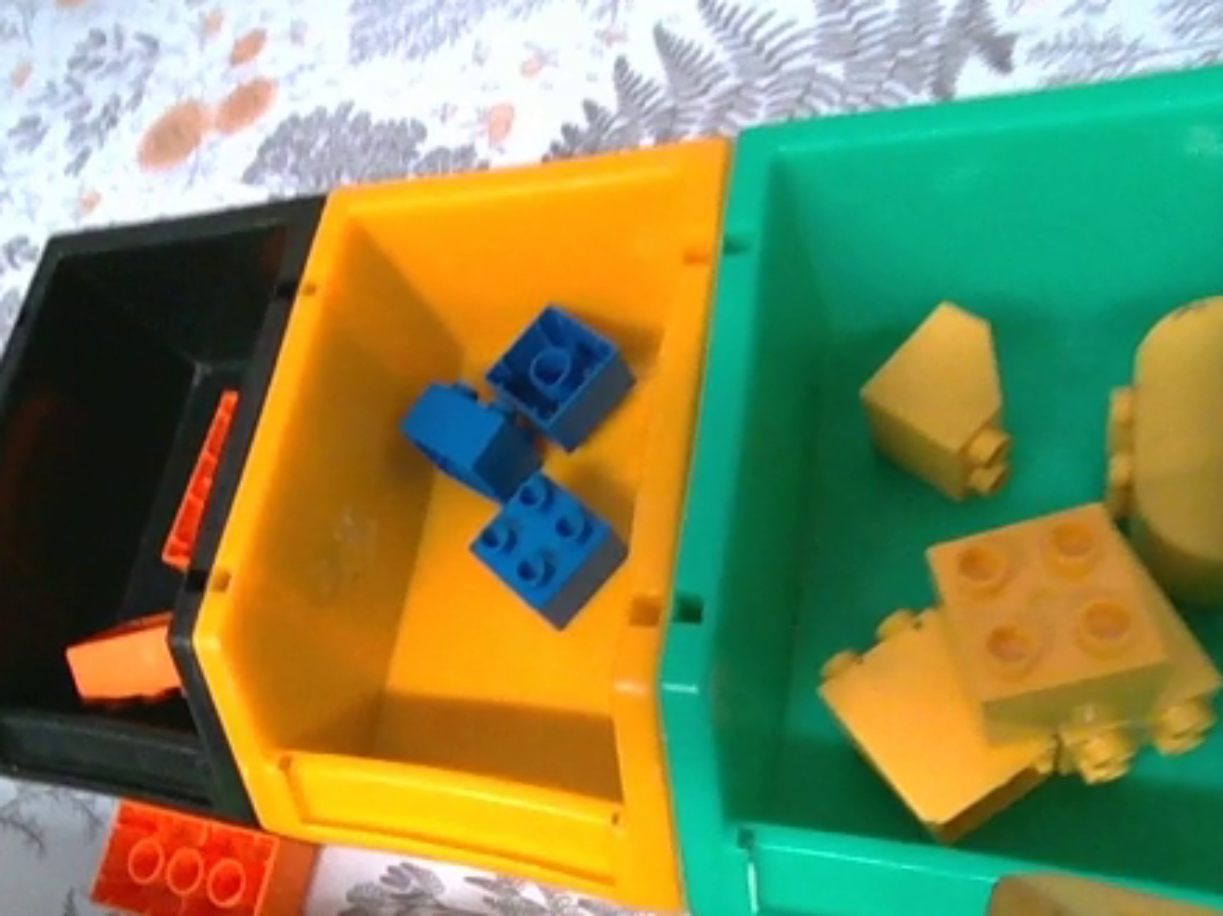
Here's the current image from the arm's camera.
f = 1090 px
Question: Of the two objects the orange-yellow bin located at <409, 713> and the yellow brick located at <931, 400>, which is shorter lengthwise in real life? Answer in JSON.
Answer: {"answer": "yellow brick"}

Question: For the yellow brick located at <931, 400>, the stationary target, which direction must the orange-yellow bin located at <409, 713> be moved horizontally in the image? Answer in JSON.
Answer: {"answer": "right"}

Question: right or left: where does the yellow brick located at <931, 400> have to go to get to the orange brick located at <227, 883>? Answer in JSON.
Answer: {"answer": "left"}

Question: Which way does the yellow brick located at <931, 400> have to go in the picture to reach the orange brick located at <227, 883>? Up or down? Answer in JSON.
Answer: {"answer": "down"}

Question: Picture-wise, does getting the orange-yellow bin located at <409, 713> to the orange brick located at <227, 883> require moving it down or up? Answer in JSON.
Answer: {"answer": "down"}

